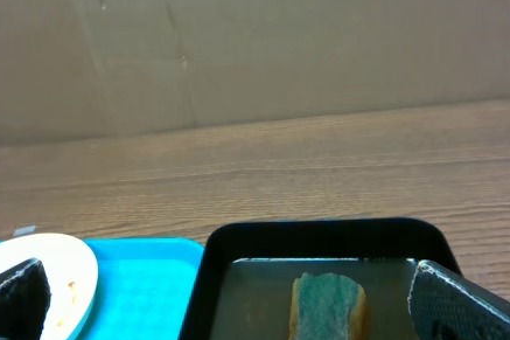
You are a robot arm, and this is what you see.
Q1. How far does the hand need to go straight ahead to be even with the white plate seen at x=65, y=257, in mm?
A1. The approach depth from the fingertips to the white plate seen at x=65, y=257 is about 217 millimetres.

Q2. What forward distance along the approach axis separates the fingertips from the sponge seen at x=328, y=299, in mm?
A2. Ignoring sideways offset, the sponge seen at x=328, y=299 is ahead of the fingertips along the approach axis by 123 millimetres.

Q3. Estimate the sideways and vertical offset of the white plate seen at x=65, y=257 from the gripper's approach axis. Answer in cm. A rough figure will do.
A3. To center the white plate seen at x=65, y=257 on the tool axis, the gripper moves 16 centimetres to the left and 19 centimetres down.

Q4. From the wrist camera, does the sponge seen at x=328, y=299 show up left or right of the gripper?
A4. To grasp the sponge seen at x=328, y=299, the jaws have to slide right.

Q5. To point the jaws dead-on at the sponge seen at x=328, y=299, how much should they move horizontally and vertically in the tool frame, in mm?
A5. To line the gripper up with the sponge seen at x=328, y=299 in its own frame, it should move 70 millimetres to the right and 139 millimetres down.

